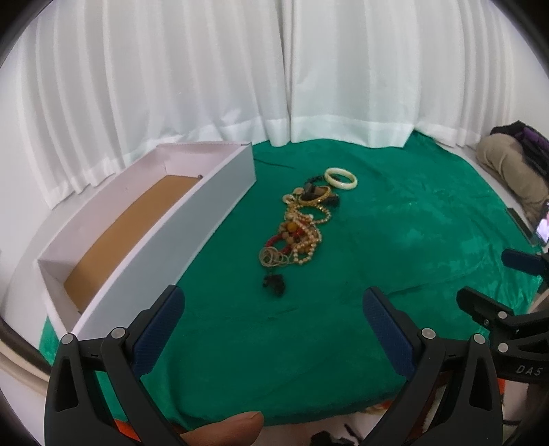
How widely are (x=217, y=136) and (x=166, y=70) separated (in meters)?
0.304

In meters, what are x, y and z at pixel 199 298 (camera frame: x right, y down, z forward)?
(-0.104, 0.104, 0.277)

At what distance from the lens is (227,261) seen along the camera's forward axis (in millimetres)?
327

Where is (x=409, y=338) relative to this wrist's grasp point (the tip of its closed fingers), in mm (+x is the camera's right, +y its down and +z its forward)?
(52, 8, -71)

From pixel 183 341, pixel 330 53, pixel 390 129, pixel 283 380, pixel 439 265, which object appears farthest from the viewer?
pixel 390 129

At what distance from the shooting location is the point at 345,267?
29.7 cm

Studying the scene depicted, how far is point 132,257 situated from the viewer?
0.216m

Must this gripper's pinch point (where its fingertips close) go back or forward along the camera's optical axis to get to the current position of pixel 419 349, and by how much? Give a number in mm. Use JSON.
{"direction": "back", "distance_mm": 77}

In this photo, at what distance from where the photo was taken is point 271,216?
40.0 centimetres

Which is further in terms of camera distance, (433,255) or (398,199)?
(398,199)

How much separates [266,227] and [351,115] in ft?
1.615

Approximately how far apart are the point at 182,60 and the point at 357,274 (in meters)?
0.747

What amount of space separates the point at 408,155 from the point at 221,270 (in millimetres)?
649

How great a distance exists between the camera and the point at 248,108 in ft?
1.947

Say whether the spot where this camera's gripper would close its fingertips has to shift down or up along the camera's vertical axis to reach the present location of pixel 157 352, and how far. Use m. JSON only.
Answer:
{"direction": "down", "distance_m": 0.020}

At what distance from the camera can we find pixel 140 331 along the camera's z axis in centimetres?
6.3

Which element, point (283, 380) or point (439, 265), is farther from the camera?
point (439, 265)

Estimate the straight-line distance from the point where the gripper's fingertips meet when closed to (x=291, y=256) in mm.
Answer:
194

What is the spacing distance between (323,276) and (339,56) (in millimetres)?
636

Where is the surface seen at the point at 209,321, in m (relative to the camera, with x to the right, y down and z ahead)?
(-0.083, 0.126, 0.250)

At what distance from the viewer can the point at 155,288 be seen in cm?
25.9

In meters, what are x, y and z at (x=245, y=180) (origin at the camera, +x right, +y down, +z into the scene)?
(-0.060, -0.099, 0.450)

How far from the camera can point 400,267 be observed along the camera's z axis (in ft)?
0.921

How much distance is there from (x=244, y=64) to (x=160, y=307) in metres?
0.681

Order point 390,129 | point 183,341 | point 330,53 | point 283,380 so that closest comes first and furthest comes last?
point 283,380, point 183,341, point 330,53, point 390,129

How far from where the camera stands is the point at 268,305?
10.38 inches

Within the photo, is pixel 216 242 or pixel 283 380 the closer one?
pixel 283 380
